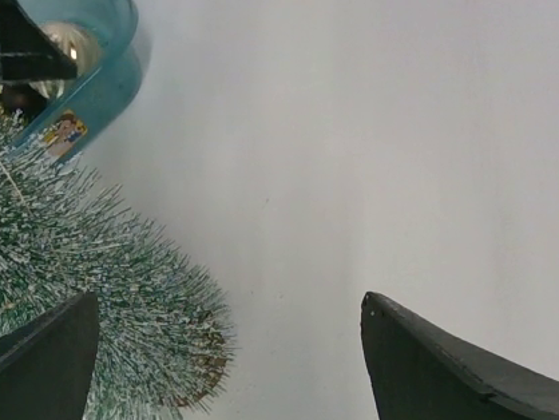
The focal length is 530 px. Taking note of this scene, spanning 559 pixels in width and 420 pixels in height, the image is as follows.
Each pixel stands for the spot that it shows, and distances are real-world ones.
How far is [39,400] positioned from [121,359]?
201 millimetres

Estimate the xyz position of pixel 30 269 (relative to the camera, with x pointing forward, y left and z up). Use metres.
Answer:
(0.226, 0.113, -0.027)

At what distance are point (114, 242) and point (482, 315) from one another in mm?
269

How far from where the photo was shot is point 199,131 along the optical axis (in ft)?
1.694

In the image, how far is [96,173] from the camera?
0.526 metres

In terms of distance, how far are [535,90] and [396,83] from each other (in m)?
0.111

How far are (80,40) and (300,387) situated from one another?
1.264ft

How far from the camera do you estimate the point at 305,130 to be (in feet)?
1.600

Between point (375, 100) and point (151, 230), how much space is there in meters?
0.235

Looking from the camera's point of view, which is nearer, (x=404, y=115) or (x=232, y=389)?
(x=232, y=389)

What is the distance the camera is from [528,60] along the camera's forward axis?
46.4 cm

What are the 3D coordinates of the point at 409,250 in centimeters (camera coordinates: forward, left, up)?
(42.0, -10.1, -3.3)

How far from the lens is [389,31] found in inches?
20.11

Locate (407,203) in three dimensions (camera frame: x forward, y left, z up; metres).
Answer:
(0.436, -0.103, 0.004)

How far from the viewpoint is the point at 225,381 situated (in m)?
0.409

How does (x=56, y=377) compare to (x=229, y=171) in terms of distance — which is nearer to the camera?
(x=56, y=377)

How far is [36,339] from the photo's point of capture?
0.101m

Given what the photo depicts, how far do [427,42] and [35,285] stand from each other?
1.332ft

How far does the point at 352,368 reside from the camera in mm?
392

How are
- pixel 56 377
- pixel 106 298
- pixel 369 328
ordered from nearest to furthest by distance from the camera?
pixel 56 377 → pixel 369 328 → pixel 106 298

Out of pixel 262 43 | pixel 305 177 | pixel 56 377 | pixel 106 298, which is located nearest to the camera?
pixel 56 377

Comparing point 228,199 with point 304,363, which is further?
point 228,199

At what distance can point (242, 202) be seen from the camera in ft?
1.549
